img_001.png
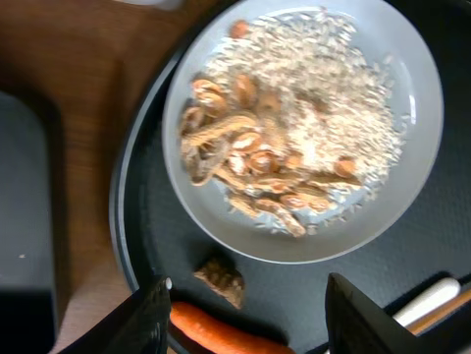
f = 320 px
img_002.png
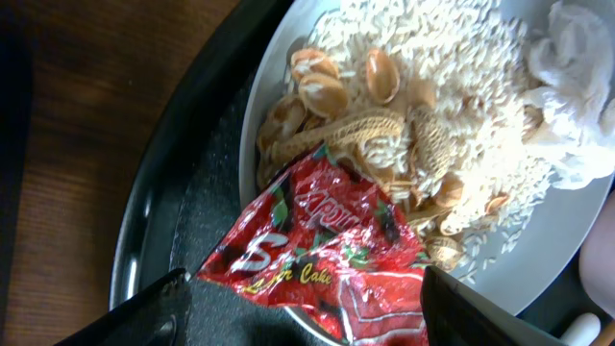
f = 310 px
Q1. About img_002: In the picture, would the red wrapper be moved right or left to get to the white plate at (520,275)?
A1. right

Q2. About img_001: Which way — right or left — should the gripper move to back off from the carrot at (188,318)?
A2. right

